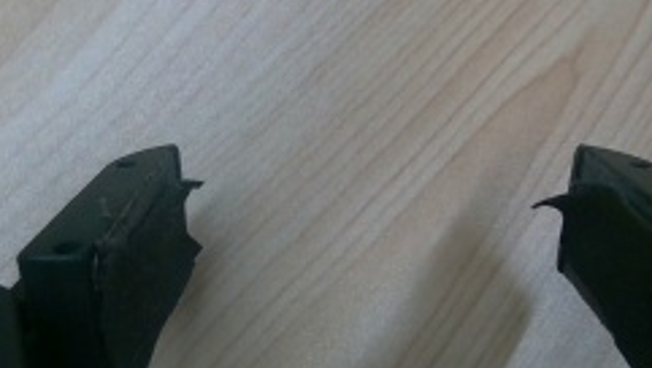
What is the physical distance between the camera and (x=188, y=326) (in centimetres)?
10.3

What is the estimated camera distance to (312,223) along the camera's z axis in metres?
0.11

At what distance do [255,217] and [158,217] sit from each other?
29 millimetres

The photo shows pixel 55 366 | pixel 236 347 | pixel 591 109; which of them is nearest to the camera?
pixel 55 366

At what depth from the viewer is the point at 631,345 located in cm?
8.2

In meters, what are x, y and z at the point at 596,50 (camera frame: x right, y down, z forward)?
(0.061, -0.030, 0.131)

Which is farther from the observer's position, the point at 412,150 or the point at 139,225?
the point at 412,150

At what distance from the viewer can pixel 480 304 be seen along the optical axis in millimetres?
110

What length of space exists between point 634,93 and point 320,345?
0.288ft

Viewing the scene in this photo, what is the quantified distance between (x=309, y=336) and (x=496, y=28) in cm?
7.8

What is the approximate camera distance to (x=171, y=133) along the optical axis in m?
0.11

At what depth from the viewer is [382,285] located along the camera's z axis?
0.11 m

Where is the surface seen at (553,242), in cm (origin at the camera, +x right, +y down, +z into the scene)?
(4.5, 1.2, 11.5)

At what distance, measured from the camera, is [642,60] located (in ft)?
0.43

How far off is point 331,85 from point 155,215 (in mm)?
51

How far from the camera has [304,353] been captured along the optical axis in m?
0.10

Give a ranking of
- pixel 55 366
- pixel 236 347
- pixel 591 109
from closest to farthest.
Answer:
1. pixel 55 366
2. pixel 236 347
3. pixel 591 109

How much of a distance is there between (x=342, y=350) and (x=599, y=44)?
0.09 meters

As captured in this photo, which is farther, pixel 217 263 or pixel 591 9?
pixel 591 9

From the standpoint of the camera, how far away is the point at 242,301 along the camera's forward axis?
0.10 m

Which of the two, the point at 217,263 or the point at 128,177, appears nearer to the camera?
the point at 128,177

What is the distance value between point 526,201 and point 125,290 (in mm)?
80

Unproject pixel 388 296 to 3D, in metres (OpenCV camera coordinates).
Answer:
(0.012, 0.021, 0.108)
